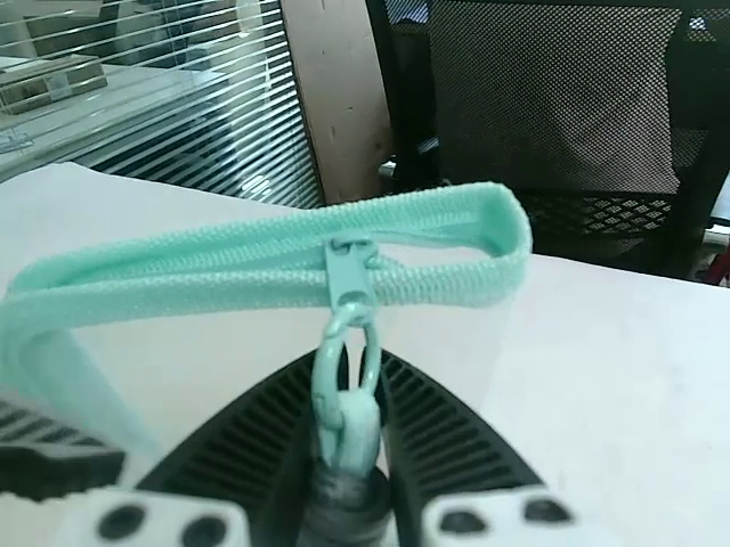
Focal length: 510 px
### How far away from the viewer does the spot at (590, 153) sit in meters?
It's roughly 0.757 meters from the lens.

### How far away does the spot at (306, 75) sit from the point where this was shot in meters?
Estimated at 1.298 meters.

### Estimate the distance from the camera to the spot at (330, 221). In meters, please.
It's 0.129 meters away.

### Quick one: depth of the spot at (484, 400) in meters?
I'd say 0.351 meters.

